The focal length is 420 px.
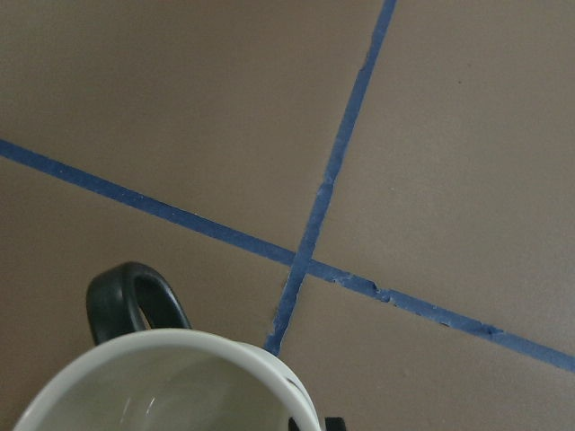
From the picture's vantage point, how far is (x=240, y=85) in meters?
0.296

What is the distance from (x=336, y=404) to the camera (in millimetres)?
235

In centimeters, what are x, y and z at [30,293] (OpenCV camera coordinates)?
(-14.4, 4.3, 23.3)

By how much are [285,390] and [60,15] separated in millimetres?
298

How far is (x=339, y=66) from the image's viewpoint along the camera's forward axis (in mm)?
313

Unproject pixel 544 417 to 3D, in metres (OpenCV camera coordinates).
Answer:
(0.153, 0.120, 0.247)

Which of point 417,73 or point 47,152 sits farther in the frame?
point 417,73

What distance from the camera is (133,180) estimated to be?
0.262 m

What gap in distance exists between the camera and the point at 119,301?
0.136 m

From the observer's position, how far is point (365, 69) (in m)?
0.315

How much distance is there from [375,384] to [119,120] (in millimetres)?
230

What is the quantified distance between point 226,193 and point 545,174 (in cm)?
23.3

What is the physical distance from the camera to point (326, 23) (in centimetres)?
32.5

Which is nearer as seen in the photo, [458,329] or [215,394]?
[215,394]

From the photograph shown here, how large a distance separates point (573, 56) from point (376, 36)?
0.569 ft

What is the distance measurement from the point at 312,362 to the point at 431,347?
0.243 feet

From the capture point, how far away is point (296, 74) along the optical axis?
30.5 centimetres

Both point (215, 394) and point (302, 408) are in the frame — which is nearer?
point (302, 408)

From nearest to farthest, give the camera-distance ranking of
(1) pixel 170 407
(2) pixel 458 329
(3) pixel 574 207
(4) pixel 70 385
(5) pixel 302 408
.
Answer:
(4) pixel 70 385
(5) pixel 302 408
(1) pixel 170 407
(2) pixel 458 329
(3) pixel 574 207

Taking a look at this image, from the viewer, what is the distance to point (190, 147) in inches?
10.82

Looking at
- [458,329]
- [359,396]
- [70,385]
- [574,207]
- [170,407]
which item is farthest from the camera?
[574,207]

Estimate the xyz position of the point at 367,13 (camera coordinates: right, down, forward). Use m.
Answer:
(0.064, -0.163, 0.334)

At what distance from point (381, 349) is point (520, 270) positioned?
4.41 inches
